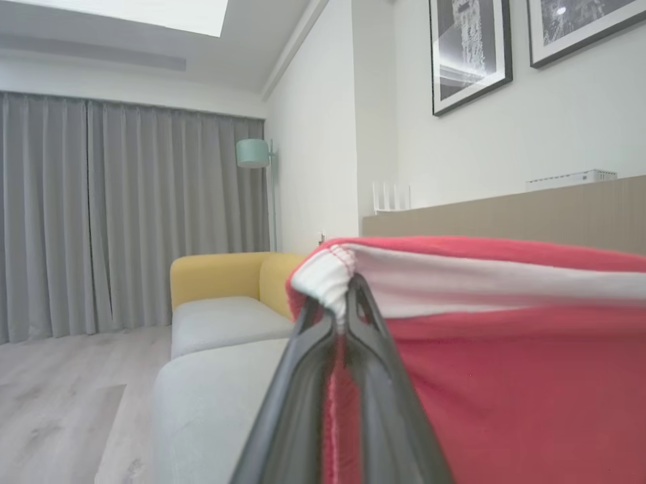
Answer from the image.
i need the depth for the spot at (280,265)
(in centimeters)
I'd say 207.5 centimeters.

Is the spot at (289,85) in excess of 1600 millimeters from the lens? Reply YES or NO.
YES

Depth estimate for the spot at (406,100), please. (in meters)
1.791 meters from the camera.

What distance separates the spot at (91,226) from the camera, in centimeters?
Looks like 287.8 centimeters.

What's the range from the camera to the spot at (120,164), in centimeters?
Roughly 297.5 centimeters.

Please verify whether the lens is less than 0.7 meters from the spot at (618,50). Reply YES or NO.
NO

